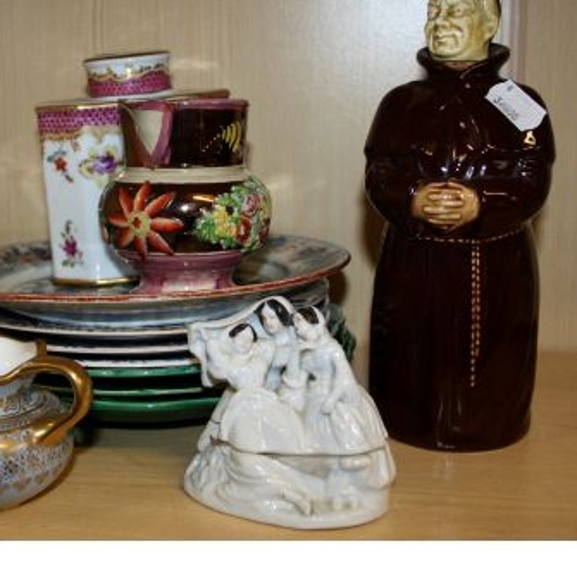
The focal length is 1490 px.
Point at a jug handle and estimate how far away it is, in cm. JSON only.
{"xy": [78, 405], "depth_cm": 79.9}
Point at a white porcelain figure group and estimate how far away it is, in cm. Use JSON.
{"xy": [286, 424], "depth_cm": 78.3}
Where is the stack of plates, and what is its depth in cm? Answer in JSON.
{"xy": [126, 319], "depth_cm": 86.7}
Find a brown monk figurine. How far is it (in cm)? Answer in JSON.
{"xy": [455, 236], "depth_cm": 85.8}
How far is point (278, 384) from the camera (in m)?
0.808
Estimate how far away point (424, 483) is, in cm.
82.5
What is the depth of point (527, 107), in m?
0.855
